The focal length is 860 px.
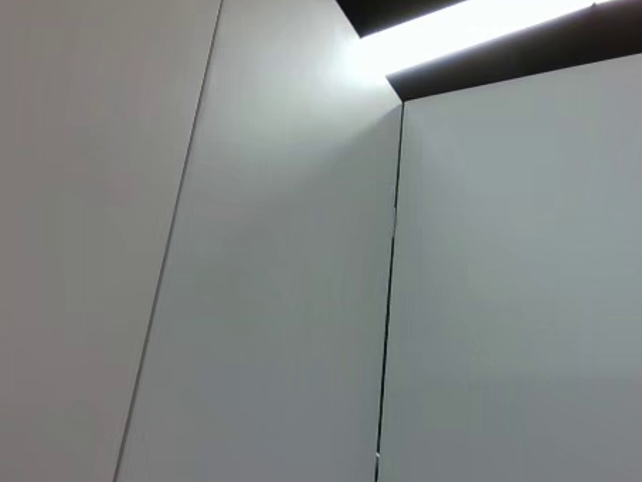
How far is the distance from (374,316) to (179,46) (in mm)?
431

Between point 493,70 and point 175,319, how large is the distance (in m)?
2.44

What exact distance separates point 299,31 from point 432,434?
1.490 feet

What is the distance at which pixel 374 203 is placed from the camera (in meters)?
1.05

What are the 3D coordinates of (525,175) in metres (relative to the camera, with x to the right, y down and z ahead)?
(0.245, -0.079, 1.063)

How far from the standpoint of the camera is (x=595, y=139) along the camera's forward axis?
1.04 meters

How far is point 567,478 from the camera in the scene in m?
0.85

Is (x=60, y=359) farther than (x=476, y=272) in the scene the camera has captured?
No

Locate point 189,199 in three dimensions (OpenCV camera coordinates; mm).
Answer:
(-104, -33, 679)

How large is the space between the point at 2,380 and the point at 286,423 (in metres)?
0.34

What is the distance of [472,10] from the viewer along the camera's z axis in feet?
7.80

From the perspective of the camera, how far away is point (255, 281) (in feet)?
2.49

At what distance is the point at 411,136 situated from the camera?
3.913ft

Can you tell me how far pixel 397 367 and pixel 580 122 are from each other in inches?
14.36

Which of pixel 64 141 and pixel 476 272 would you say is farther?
pixel 476 272

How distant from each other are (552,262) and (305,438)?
1.191 ft

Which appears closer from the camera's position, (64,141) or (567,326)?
(64,141)

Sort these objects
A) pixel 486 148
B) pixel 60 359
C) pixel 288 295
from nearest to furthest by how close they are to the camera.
pixel 60 359 → pixel 288 295 → pixel 486 148

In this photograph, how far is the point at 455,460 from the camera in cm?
91.9

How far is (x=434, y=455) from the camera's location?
0.93 metres

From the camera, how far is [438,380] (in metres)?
0.98

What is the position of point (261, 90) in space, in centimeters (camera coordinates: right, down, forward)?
(-5.6, -14.1, 81.4)

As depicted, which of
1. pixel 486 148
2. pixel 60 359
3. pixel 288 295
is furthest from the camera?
pixel 486 148
